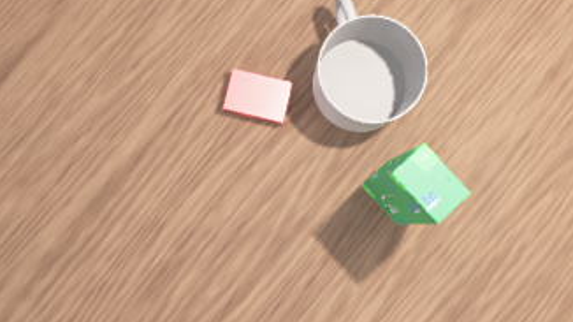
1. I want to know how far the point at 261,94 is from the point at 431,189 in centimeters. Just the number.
20.2
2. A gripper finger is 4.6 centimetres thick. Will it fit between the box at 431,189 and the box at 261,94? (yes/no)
yes
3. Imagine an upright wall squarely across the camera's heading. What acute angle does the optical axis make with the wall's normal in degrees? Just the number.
84
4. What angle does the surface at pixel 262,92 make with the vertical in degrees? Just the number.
90
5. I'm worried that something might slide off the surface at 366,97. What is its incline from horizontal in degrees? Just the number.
0
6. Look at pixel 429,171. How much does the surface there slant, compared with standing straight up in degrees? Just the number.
90
